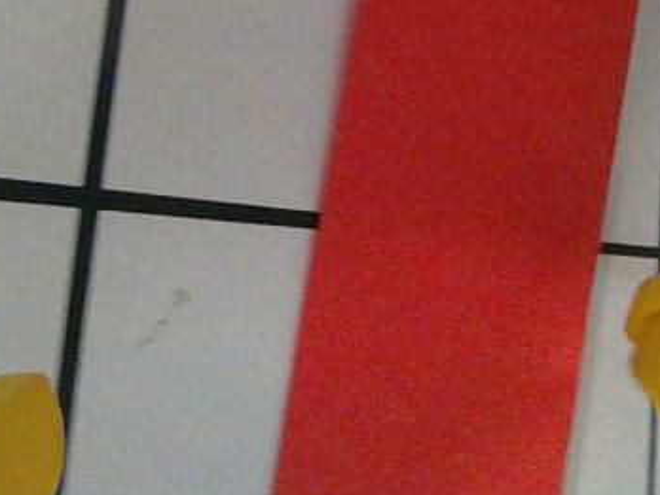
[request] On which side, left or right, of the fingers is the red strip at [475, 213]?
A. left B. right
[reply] B
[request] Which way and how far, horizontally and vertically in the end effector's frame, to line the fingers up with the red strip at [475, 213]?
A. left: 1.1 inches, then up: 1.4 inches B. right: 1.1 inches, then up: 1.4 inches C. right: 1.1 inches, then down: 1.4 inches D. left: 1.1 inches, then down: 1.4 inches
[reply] C
